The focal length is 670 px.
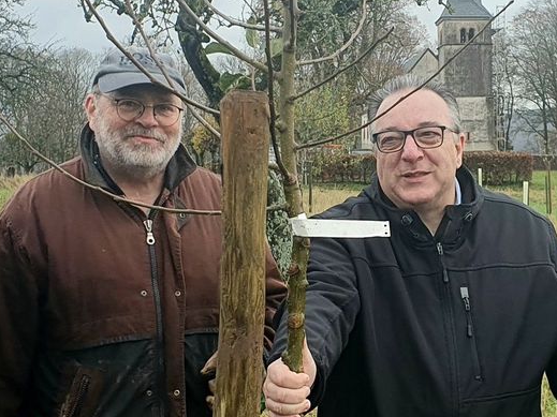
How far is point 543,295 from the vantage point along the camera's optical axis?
2321 mm

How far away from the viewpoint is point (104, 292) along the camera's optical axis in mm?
2338

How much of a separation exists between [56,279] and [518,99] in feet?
156

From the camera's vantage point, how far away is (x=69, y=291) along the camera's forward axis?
2349 millimetres

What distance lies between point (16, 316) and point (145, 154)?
0.72 metres

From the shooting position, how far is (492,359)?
7.32 feet

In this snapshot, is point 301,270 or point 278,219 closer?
point 301,270

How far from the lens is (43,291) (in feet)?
7.92

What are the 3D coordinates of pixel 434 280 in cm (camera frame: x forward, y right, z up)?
(229, 54, -25)

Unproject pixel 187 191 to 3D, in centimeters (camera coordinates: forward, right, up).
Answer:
(266, -36, 7)

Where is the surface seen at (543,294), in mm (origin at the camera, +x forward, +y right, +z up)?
(2321, 944, -306)

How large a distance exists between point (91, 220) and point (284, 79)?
4.12ft

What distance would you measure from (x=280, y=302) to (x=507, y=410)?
953 millimetres

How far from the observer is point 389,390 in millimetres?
2235

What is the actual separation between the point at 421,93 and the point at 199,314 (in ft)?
3.77

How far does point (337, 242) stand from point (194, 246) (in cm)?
52

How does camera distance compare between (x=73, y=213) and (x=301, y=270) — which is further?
(x=73, y=213)

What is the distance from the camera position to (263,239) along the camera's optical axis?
4.59 feet

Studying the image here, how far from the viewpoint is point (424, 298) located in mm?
2275

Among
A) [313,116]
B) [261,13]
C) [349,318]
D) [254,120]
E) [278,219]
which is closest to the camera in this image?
[254,120]

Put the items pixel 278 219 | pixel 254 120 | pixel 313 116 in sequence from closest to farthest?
1. pixel 254 120
2. pixel 278 219
3. pixel 313 116

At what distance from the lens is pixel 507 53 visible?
45.4 meters

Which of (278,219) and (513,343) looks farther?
(278,219)
